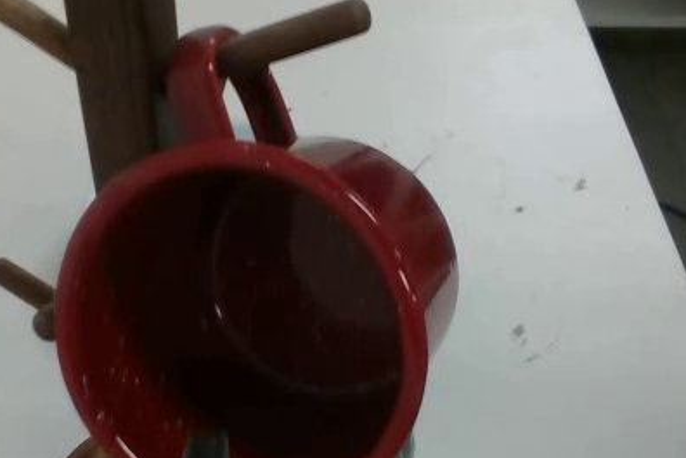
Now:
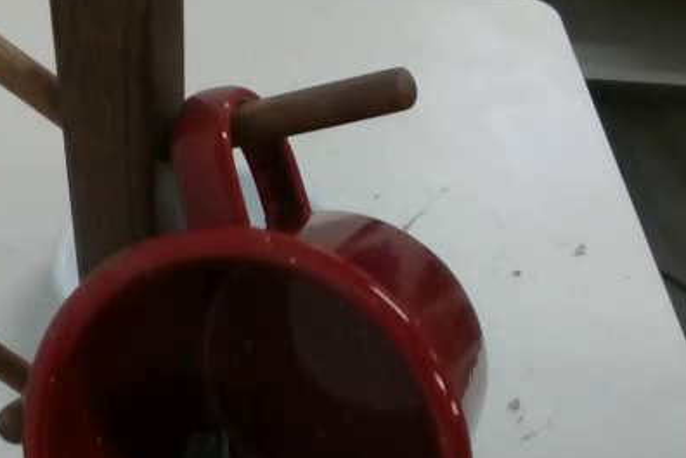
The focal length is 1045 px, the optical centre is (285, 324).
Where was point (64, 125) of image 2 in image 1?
[76, 68]
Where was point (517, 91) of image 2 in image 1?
[518, 37]
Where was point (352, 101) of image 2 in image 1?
[317, 29]
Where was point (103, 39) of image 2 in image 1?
out of view
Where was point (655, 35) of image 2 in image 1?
out of view
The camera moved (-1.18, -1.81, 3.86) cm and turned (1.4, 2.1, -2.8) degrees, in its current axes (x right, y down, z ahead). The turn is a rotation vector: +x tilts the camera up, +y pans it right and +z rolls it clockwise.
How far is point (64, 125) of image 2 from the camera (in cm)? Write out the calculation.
Match in image 1: (76, 68)
Lens distortion: small
Corrected for the turn = (76, 68) rotated by (-1.4, -2.1, 2.8) degrees = (49, 82)
Parallax in y = 82 - 125 = -43 px
Pixels from centre = 82 - 324 = -242 px
Depth = (focal length * move down - pixels from centre * move ahead) / parallax = (1045 * (-1.81) - (-242) * 3.86) / (-43) = (-1891.45 - (-934.12)) / (-43) = -957.33 / (-43) = 22.3 cm
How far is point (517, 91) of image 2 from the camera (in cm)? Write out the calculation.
Match in image 1: (518, 37)
Lens distortion: small
Corrected for the turn = (518, 37) rotated by (-1.4, -2.1, 2.8) degrees = (490, 77)
Parallax in x = 490 - 517 = -27 px
Pixels from centre = 490 - 285 = 205 px
Depth = (focal length * move right - pixels from centre * move ahead) / parallax = (1045 * (-1.18) - 205 * 3.86) / (-27) = (-1233.1 - 791.3) / (-27) = -2024.4 / (-27) = 75.0 cm
